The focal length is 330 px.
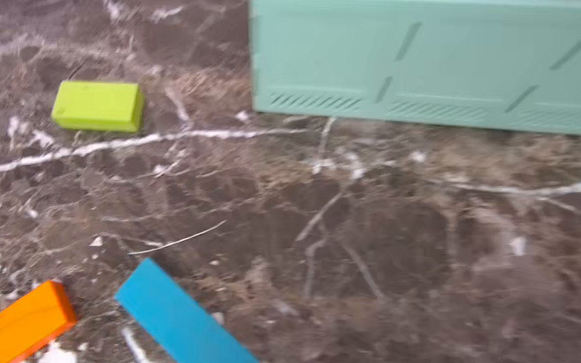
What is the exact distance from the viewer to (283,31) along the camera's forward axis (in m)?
0.188

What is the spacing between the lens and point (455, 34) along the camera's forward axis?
0.190 m

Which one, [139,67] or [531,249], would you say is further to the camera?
[139,67]

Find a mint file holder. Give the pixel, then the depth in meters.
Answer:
(479,61), 0.206 meters

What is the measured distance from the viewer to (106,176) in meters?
0.218

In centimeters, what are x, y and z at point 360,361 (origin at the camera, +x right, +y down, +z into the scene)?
(3.9, 9.7, 19.1)

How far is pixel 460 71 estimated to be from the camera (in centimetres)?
21.3

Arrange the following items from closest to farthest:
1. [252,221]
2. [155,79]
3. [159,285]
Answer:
[159,285] → [252,221] → [155,79]

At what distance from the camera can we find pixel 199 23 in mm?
278

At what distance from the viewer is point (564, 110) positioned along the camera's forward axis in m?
0.240

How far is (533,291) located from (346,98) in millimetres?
154

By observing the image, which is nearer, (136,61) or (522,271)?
(522,271)

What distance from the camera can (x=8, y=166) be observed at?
214mm

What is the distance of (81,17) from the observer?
0.891ft

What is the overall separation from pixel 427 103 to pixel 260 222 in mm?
129

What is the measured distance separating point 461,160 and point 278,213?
12.7cm

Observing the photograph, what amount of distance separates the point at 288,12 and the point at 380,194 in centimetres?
12.0

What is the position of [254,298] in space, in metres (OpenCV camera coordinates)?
(-0.023, 0.068, 0.198)
